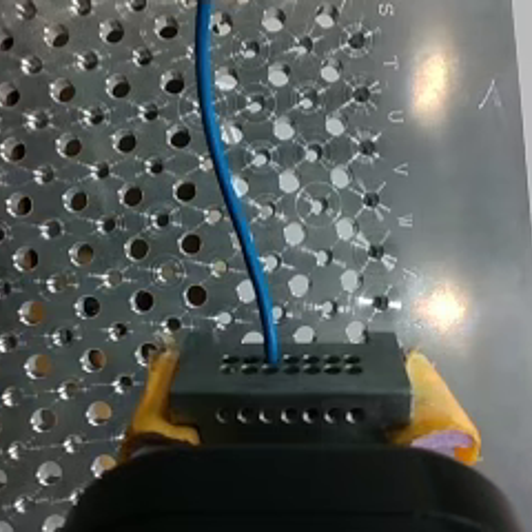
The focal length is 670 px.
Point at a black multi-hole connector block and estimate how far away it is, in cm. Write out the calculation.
Location: (331, 397)
Edge pixels: (171, 387), (408, 387)
Size in the image = 408 - 171 = 237 px
True size ≈ 4.0 cm
Depth = focal length × true size / size in the image = 670 × 4.0 / 237 = 11.3 cm
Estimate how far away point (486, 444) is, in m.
0.261
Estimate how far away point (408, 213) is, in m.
0.256
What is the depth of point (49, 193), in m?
0.247
